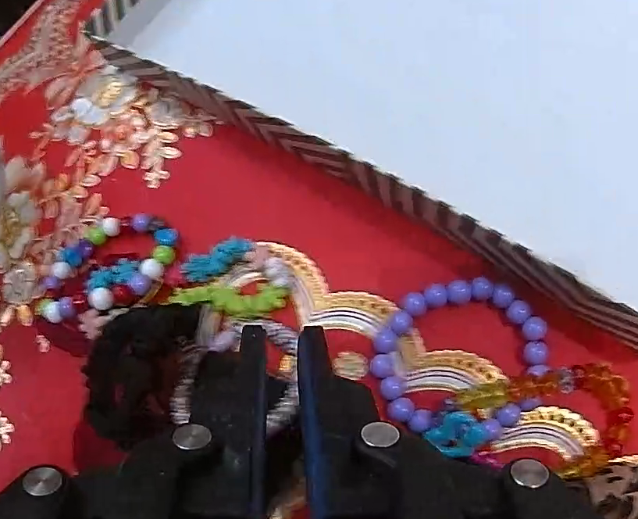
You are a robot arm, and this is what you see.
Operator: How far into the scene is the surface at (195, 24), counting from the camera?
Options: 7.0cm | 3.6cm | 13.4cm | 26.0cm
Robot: 26.0cm
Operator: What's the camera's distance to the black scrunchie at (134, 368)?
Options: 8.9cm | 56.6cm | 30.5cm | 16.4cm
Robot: 16.4cm
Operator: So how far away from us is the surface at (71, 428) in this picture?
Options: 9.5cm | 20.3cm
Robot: 20.3cm
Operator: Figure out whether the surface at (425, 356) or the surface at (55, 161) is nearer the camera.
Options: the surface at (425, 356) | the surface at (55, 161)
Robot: the surface at (425, 356)
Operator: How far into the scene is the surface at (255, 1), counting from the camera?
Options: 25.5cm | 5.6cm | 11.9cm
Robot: 25.5cm
